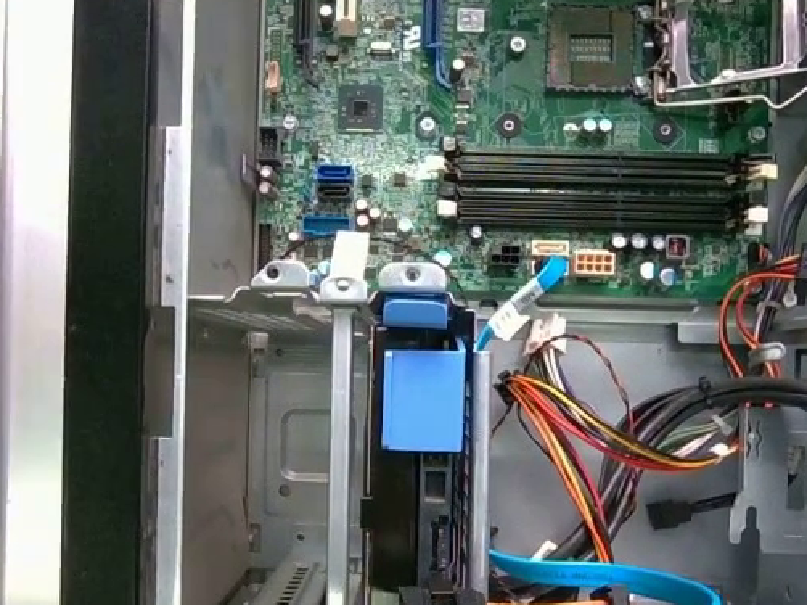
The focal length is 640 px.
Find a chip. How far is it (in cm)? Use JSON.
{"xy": [592, 39], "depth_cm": 30.3}
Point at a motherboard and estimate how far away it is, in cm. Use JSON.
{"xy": [478, 121], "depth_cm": 30.5}
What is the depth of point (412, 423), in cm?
16.5
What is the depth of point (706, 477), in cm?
31.6
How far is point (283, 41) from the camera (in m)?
0.306
